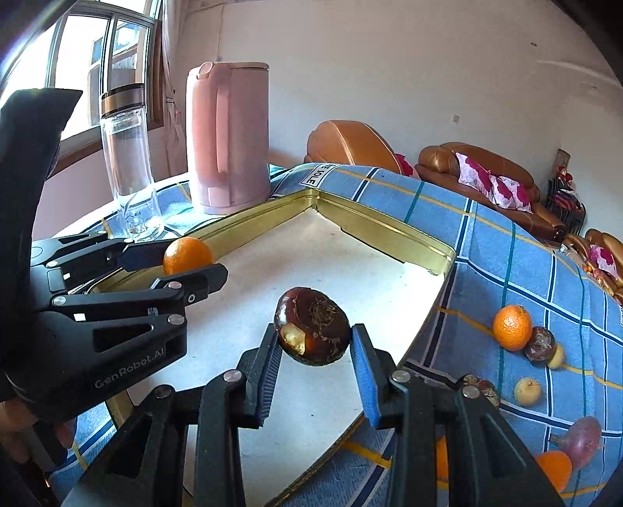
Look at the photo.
Suppose the small orange at [187, 254] gets flicked horizontally so it crosses the whole picture before leaving. Does it go right or left?
=> right
If the small orange at [187, 254] tows the dark brown fruit at [312, 326] behind it, which way is the pair heading in the image, left or right?
=> left
Should the operator aim the camera further right or left to push the blue checked cloth at [502, 266] out of the frame sooner?
=> left
